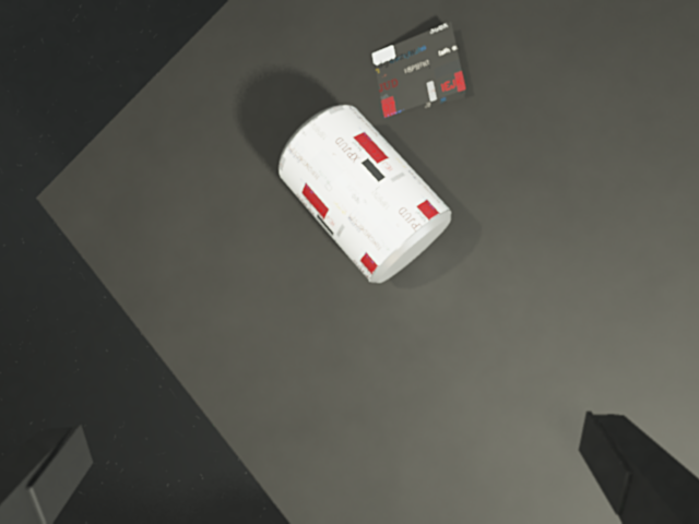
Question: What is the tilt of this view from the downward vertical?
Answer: 12 degrees

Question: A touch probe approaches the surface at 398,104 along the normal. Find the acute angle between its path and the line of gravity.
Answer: 14 degrees

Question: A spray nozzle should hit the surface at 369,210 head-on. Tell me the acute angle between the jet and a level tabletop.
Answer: 83 degrees

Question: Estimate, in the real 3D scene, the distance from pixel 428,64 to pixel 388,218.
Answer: 15 centimeters

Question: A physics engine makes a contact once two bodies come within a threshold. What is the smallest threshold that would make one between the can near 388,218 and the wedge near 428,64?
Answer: 3 centimeters

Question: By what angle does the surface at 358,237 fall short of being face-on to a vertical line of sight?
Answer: 36 degrees

